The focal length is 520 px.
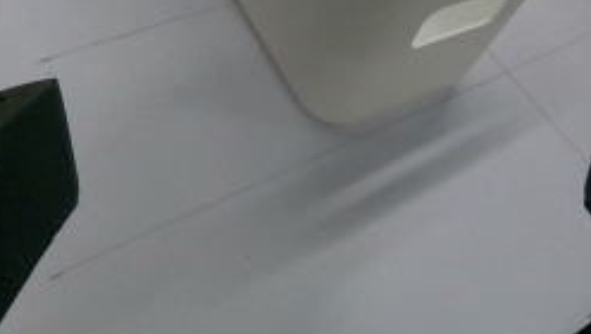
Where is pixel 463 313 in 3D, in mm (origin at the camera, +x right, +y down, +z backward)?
(62, 54, -194)

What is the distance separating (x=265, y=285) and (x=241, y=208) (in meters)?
0.031

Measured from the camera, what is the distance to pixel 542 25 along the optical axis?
0.273 metres

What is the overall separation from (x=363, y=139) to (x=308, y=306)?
0.076 meters

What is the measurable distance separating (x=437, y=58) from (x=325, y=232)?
0.080m

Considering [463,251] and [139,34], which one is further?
[139,34]

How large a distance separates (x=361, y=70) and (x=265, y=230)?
0.070 metres

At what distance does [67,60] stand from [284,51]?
0.312 feet

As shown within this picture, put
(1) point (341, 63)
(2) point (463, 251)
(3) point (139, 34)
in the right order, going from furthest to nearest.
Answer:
(3) point (139, 34), (2) point (463, 251), (1) point (341, 63)

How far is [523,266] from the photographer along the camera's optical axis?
206mm

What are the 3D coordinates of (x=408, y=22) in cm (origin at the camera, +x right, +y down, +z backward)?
(3.6, -4.6, -16.1)

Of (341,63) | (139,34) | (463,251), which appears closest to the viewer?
(341,63)

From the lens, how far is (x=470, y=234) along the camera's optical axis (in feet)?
0.689

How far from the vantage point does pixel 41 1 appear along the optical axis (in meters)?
0.237

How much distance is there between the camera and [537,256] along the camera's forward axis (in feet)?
0.687

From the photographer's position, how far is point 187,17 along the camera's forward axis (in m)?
0.243

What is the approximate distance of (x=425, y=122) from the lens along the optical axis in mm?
233

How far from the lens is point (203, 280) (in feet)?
0.614

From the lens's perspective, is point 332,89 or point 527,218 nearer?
point 332,89

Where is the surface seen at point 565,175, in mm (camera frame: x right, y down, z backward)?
(121, 4, -230)

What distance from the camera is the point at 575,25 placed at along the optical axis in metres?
0.277

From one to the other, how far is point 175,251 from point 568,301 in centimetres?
15.2

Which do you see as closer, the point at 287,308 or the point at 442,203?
the point at 287,308
